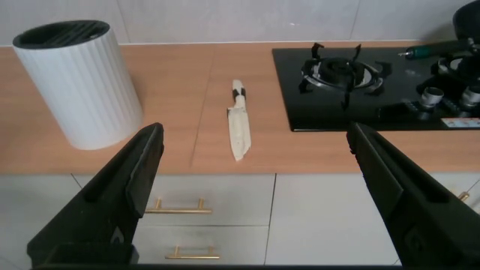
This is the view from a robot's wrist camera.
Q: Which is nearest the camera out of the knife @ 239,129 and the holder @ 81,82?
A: The holder.
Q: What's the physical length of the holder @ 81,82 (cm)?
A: Approximately 23.9 cm.
